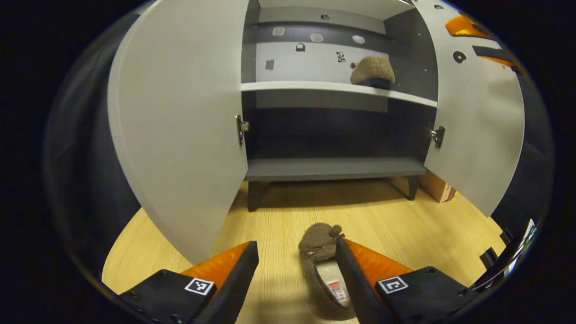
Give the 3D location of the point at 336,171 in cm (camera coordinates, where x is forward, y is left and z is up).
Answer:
(36.6, -10.7, -2.2)

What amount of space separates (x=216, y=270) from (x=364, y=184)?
0.53 meters

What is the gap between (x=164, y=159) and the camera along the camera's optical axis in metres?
0.11

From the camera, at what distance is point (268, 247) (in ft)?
1.03

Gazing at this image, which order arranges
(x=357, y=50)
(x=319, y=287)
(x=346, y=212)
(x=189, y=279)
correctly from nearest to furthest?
(x=189, y=279)
(x=319, y=287)
(x=346, y=212)
(x=357, y=50)

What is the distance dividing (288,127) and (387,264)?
1.856 ft

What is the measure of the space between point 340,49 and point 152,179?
0.68 m

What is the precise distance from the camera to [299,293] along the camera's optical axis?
0.678 feet

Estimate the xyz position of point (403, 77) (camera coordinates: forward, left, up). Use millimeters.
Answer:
(425, -401, 343)

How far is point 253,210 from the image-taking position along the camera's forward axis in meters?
0.42

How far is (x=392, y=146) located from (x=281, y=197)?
42.4 centimetres

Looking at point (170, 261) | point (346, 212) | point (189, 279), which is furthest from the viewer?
point (346, 212)

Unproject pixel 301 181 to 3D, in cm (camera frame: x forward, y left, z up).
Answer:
(55.3, -4.4, -7.3)

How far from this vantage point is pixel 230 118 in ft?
0.86

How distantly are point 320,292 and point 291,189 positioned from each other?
350 mm

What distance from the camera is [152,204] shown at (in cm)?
9.4

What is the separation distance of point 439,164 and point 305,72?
0.53m

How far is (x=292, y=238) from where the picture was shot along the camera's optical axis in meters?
0.34

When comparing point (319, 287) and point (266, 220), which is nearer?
point (319, 287)

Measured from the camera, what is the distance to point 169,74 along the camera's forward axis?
10.0cm

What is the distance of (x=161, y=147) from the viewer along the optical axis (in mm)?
109

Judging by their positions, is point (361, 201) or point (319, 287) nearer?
point (319, 287)

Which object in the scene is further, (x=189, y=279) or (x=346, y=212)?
(x=346, y=212)
